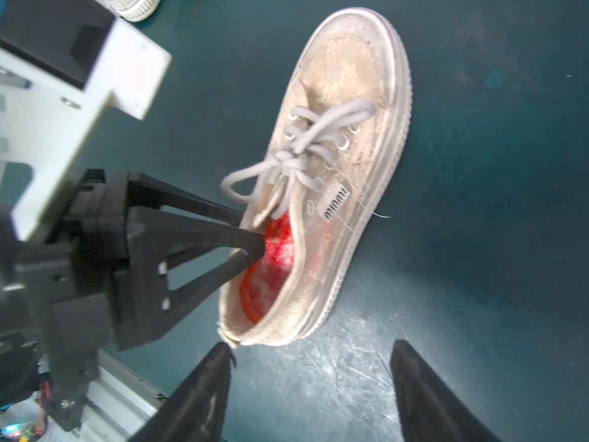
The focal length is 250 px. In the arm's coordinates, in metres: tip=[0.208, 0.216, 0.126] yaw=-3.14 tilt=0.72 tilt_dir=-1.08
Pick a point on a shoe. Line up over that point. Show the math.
Shoe: at (325, 171)
Where the gripper would land: (364, 307)
Gap right in the image ≈ -0.012 m
Gap up in the image ≈ 0.088 m
Image right, in the arm's axes = (cos(yaw), sin(yaw)) = (cos(-3.14), sin(-3.14)) = (-1.000, -0.002)
Image up, in the arm's axes = (-sin(yaw), cos(yaw)) = (0.002, -1.000)
Move = gap right * image right + gap up * image up = -0.012 * (-1.000, -0.002) + 0.088 * (0.002, -1.000) = (0.012, -0.088) m
New position = tip + move = (0.208, 0.216) + (0.012, -0.088) = (0.220, 0.128) m
Length of the move = sqrt(0.012^2 + (-0.088)^2) = 0.089 m
Lined up to begin with (within 0.02 m)? 0.089 >= 0.02, so no
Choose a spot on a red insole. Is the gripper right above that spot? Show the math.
Red insole: at (266, 275)
Where the gripper would land: (364, 307)
Gap right in the image ≈ -0.059 m
Gap up in the image ≈ 0.025 m
Image right, in the arm's axes = (cos(yaw), sin(yaw)) = (cos(-3.14), sin(-3.14)) = (-1.000, -0.002)
Image up, in the arm's axes = (-sin(yaw), cos(yaw)) = (0.002, -1.000)
Move = gap right * image right + gap up * image up = -0.059 * (-1.000, -0.002) + 0.025 * (0.002, -1.000) = (0.059, -0.025) m
New position = tip + move = (0.208, 0.216) + (0.059, -0.025) = (0.267, 0.191) m
Length of the move = sqrt(0.059^2 + (-0.025)^2) = 0.064 m
Lined up (within 0.02 m)? 0.064 >= 0.02, so no
